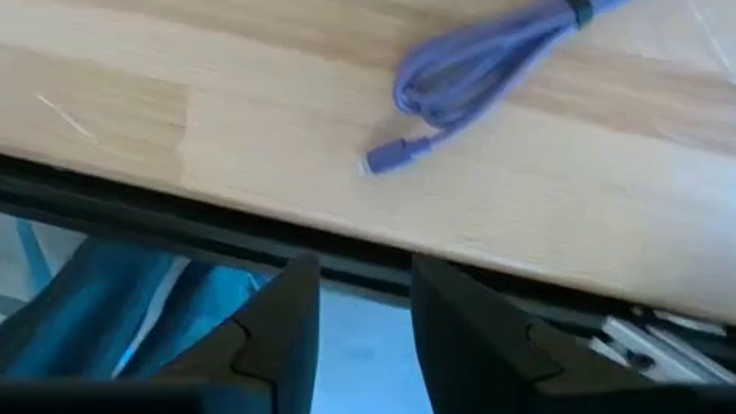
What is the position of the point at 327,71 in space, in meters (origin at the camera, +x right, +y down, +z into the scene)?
(-0.015, -0.049, 0.185)

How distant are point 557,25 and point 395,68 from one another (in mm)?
54

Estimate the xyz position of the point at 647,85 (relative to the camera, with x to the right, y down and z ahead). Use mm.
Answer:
(96, -42, 185)

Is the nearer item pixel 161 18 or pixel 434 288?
pixel 434 288

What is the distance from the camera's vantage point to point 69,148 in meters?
0.203

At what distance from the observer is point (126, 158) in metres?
0.205

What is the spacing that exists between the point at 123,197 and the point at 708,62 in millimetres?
227

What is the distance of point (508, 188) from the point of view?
0.207m

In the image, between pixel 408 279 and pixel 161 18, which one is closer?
pixel 161 18

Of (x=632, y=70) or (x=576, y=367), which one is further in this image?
(x=632, y=70)

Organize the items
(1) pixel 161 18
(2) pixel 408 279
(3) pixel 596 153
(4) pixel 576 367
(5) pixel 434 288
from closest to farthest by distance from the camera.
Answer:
(4) pixel 576 367, (5) pixel 434 288, (1) pixel 161 18, (3) pixel 596 153, (2) pixel 408 279

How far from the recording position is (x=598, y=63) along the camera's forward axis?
7.14 inches

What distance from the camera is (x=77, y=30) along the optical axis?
7.03 inches

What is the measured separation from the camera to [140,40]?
180 mm

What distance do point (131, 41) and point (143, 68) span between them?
11 millimetres

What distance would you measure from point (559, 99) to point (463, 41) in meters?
0.045

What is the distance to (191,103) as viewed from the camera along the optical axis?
0.192 meters

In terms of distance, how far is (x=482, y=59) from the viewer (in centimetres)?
17.2

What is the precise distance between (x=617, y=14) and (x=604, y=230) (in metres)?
0.084

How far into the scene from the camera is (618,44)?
0.585 feet

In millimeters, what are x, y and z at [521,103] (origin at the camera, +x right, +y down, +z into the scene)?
(55, -38, 189)

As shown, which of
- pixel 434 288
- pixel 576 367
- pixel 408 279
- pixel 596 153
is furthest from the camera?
pixel 408 279

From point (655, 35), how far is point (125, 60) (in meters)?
0.187
